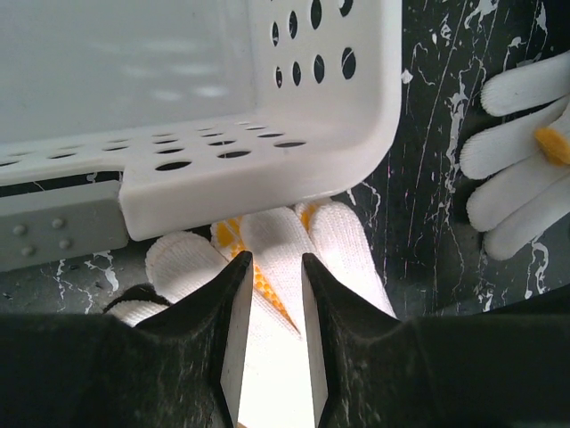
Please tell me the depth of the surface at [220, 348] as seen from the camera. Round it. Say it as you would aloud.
Three inches.
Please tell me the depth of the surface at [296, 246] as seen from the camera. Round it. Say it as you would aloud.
Six inches.
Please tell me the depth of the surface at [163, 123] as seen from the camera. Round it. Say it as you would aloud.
Six inches.
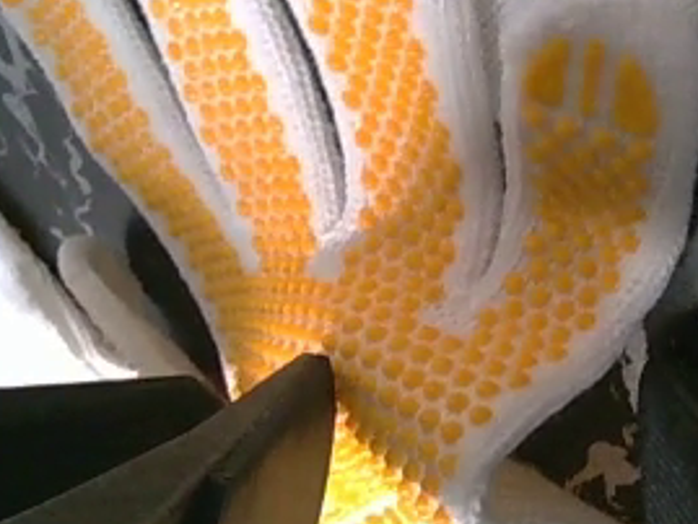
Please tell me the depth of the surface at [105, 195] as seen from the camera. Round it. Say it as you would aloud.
Nine inches.
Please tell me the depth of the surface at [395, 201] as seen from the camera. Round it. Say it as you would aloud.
Six inches.
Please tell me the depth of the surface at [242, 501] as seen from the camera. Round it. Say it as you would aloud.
Four inches.
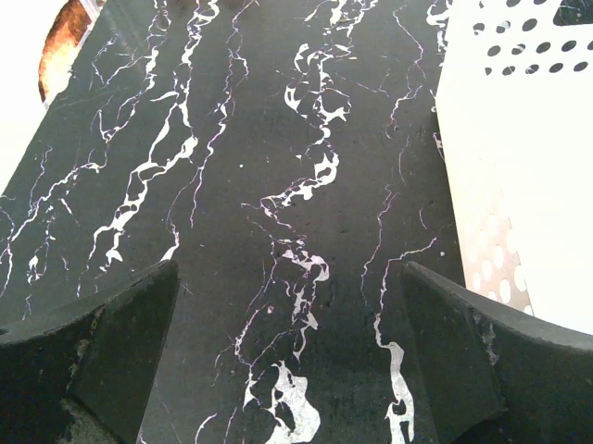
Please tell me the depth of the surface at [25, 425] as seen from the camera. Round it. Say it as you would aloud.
Three inches.
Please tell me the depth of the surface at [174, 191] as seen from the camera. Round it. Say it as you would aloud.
Ten inches.
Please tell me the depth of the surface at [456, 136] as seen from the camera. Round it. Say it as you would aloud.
Eight inches.
